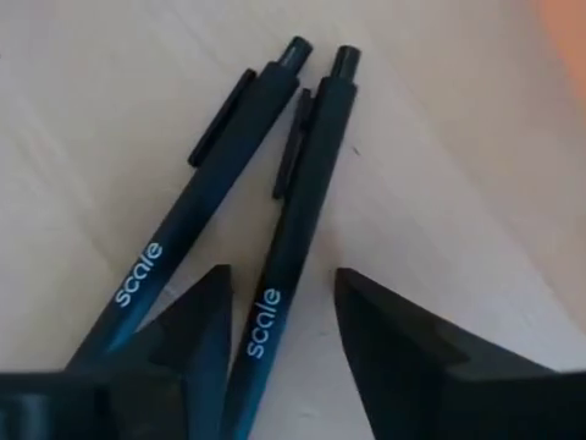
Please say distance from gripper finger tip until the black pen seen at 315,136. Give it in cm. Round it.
4 centimeters.

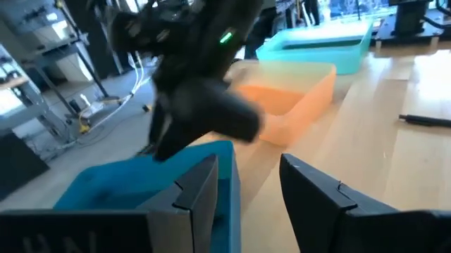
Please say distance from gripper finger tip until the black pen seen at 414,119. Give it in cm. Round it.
36 centimeters.

